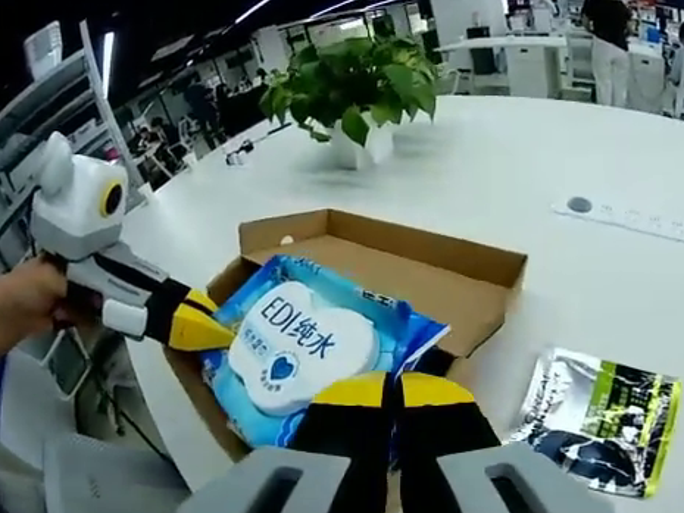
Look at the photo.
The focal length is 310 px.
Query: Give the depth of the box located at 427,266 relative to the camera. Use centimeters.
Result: ~35.5 centimeters
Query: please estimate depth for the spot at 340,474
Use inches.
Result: ~2.2 inches
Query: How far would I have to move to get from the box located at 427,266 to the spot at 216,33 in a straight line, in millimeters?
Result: ~6888 millimeters
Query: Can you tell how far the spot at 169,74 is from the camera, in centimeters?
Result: ~485.3 centimeters
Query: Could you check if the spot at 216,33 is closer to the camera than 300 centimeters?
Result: no
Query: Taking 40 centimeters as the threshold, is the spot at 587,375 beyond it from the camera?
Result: no
